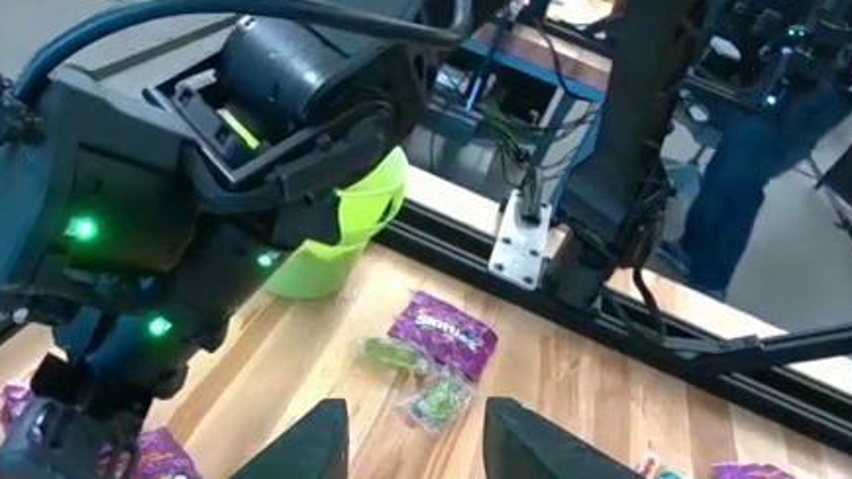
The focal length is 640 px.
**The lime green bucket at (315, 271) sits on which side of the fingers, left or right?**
Going by the photo, left.

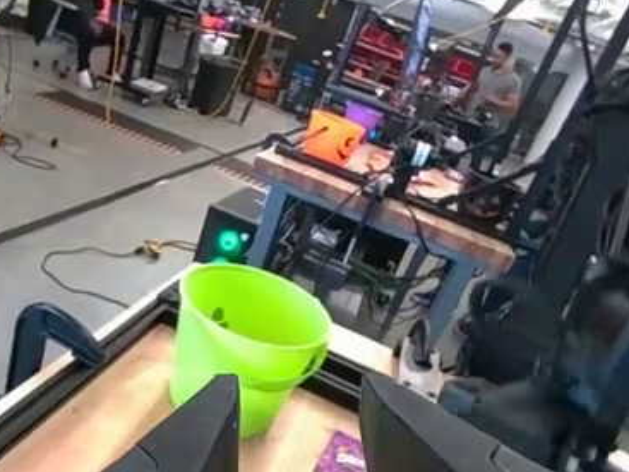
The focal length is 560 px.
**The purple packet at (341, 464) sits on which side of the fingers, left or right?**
Going by the photo, right.

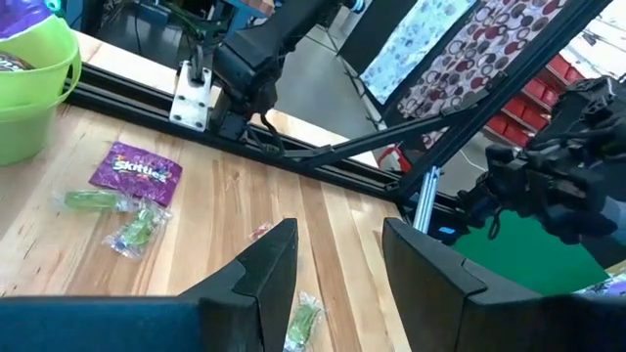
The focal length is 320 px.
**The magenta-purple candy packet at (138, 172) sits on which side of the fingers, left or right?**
Going by the photo, left.

